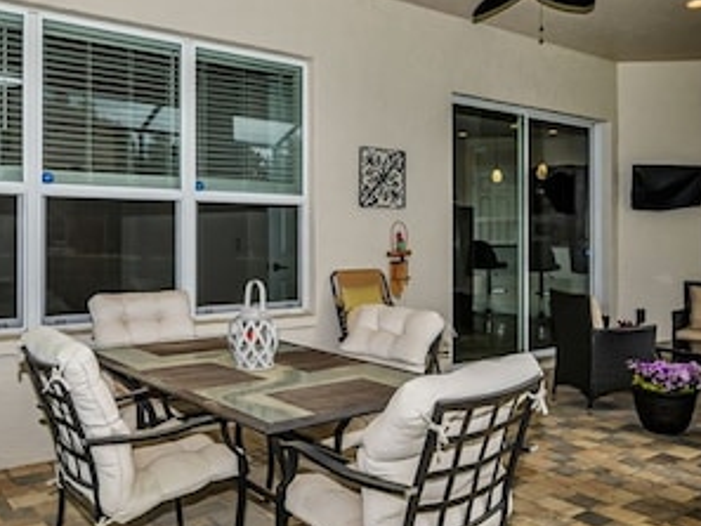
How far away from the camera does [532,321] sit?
7.04m

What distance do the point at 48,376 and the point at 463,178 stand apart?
468 cm

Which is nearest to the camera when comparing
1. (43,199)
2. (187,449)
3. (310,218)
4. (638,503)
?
(187,449)

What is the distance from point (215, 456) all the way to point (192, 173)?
2.46 m

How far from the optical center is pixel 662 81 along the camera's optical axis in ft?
24.9

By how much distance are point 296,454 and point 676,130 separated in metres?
6.79

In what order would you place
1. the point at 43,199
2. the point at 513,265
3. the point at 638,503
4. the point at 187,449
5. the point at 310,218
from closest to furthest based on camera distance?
1. the point at 187,449
2. the point at 638,503
3. the point at 43,199
4. the point at 310,218
5. the point at 513,265

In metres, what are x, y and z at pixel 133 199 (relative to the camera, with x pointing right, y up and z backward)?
(-1.39, 0.40, -4.45)

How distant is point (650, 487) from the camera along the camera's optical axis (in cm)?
371

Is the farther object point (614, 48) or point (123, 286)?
point (614, 48)

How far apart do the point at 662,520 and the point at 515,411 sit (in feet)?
5.67

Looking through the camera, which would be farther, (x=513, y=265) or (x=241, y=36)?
(x=513, y=265)

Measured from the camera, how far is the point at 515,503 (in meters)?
3.44

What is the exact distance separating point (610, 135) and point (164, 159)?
501 cm

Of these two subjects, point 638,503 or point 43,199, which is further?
point 43,199

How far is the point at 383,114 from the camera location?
558 centimetres

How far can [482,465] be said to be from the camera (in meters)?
2.03

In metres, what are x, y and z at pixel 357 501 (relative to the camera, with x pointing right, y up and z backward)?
(0.02, -0.75, -2.20)

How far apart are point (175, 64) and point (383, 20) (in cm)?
182

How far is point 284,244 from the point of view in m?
5.18

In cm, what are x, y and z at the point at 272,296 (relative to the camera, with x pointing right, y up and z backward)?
(-58, -25, -513)

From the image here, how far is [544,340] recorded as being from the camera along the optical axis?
7171 mm

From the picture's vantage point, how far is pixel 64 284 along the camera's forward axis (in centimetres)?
421
